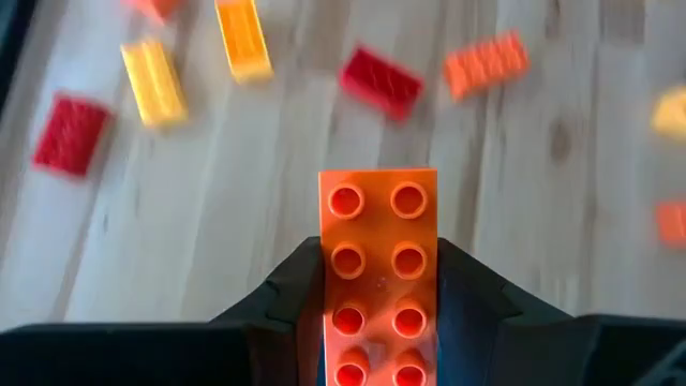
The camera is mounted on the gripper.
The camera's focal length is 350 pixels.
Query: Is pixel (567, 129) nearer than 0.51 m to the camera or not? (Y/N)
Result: Y
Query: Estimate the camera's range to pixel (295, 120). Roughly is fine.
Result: 0.29 m, roughly.
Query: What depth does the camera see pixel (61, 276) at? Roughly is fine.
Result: 0.27 m or so.
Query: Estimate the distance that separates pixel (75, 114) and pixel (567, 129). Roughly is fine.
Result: They're about 0.40 m apart.
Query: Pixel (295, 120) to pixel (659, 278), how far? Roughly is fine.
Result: Roughly 0.32 m.
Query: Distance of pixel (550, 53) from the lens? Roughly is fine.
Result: 0.30 m from the camera.
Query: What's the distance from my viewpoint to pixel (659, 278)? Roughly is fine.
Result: The depth is 0.28 m.
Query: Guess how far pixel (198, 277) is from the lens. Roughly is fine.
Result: Estimated at 0.27 m.
